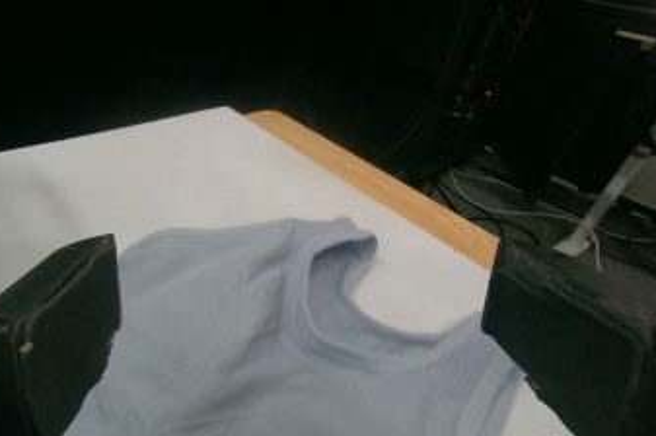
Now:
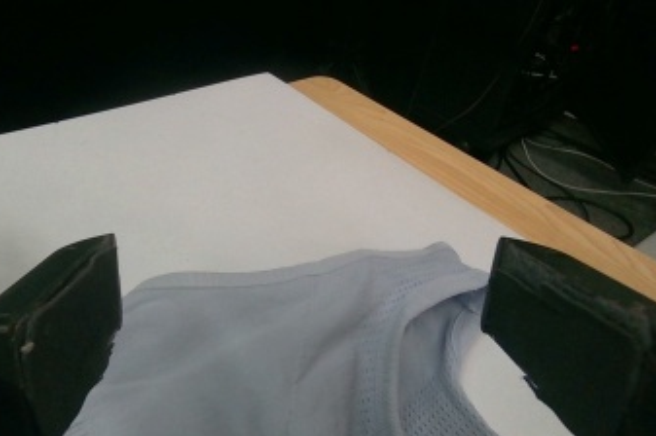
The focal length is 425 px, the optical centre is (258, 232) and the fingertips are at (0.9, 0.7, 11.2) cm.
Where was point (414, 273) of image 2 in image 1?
[322, 230]
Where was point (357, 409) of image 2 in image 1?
[283, 305]
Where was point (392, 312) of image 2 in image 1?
[306, 250]
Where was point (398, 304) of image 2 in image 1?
[310, 245]
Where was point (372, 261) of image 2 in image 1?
[296, 223]
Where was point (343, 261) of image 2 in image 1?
[277, 222]
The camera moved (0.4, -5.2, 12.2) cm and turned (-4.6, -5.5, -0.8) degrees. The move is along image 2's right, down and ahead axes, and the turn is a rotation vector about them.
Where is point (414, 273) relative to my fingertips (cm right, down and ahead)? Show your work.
Same point in image 1: (322, 230)
Lens distortion: small
Without the rotation = (322, 230) rotated by (4.6, 5.5, 0.8) degrees = (365, 197)
Parallax in y = 197 - 273 = -76 px
Pixels from centre = 197 - 232 = -35 px
Depth = (focal length * move down - pixels from centre * move ahead) / parallax = (425 * (-5.2) - (-35) * 12.2) / (-76) = (-2210 - (-427)) / (-76) = -1783 / (-76) = 23.5 cm
Right of the camera = (x - centre x) * depth / focal length = (414 - 258) * 23.5 / 425 = 8.6 cm
Down from the camera = (y - centre y) * depth / focal length = (273 - 232) * 23.5 / 425 = 2.3 cm
Offset = (right, down, depth) - fingertips = (8.6, 2.3, 23.5) - (0.9, 0.7, 11.2) = (7.7, 1.6, 12.3) cm
Between the fingers? no
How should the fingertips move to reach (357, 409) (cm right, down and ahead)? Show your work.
Same point in image 1: (283, 305)
Lens distortion: small
Without the rotation = (283, 305) rotated by (4.6, 5.5, 0.8) degrees = (323, 271)
Parallax in y = 271 - 409 = -138 px
Pixels from centre = 271 - 232 = 39 px
Depth = (focal length * move down - pixels from centre * move ahead) / parallax = (425 * (-5.2) - 39 * 12.2) / (-138) = (-2210 - 475.8) / (-138) = -2685.8 / (-138) = 19.5 cm
Right of the camera = (x - centre x) * depth / focal length = (357 - 258) * 19.5 / 425 = 4.5 cm
Down from the camera = (y - centre y) * depth / focal length = (409 - 232) * 19.5 / 425 = 8.1 cm
Offset = (right, down, depth) - fingertips = (4.5, 8.1, 19.5) - (0.9, 0.7, 11.2) = (3.6, 7.4, 8.3) cm
Between the fingers? no
